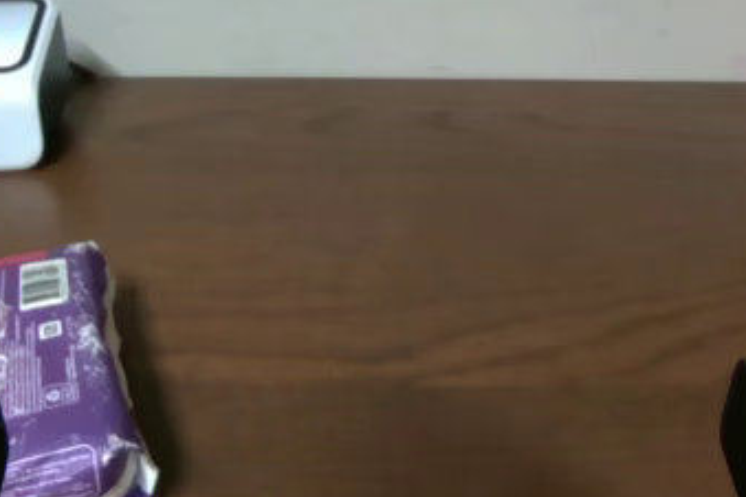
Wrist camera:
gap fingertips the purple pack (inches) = 8.5
